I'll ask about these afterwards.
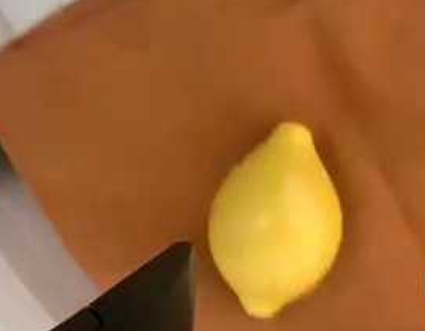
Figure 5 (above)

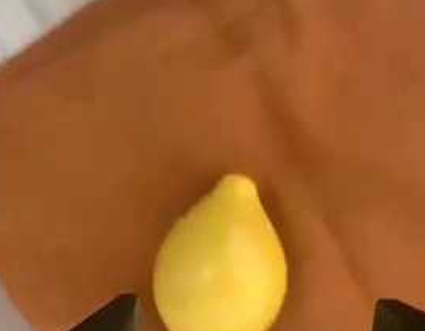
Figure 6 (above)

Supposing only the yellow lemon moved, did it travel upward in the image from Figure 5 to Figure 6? no
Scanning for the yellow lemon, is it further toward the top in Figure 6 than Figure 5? no
